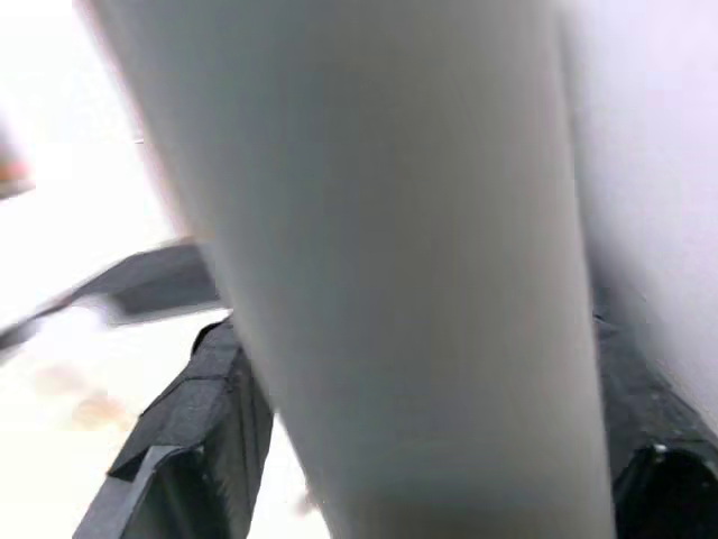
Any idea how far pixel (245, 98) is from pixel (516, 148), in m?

about 0.025 meters

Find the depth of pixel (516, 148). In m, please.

about 0.042 meters

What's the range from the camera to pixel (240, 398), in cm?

about 6.8 centimeters

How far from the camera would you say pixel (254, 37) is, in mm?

about 37 millimeters

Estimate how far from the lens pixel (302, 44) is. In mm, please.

about 37 millimeters

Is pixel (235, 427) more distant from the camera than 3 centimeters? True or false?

true

